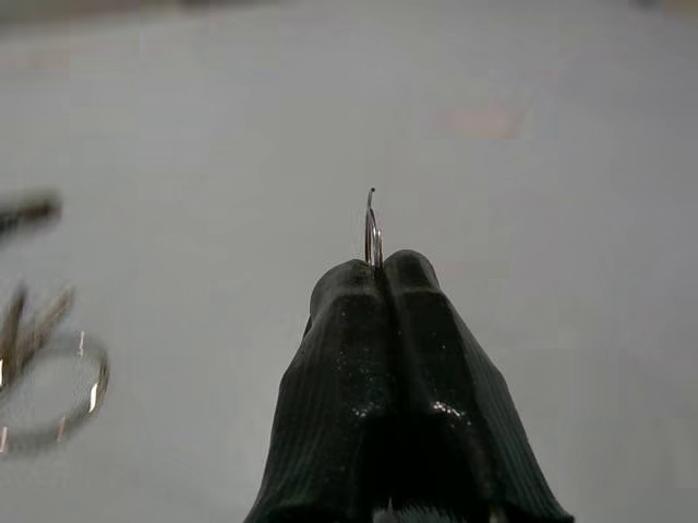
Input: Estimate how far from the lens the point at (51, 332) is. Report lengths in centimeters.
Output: ~17.1 cm.
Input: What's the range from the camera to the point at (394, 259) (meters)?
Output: ~0.094 m.
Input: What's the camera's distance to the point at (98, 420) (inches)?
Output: ~5.7 in.
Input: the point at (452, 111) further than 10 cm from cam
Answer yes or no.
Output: Yes.
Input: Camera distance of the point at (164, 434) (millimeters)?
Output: ~141 mm.
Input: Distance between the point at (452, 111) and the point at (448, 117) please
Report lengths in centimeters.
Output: ~0.9 cm.
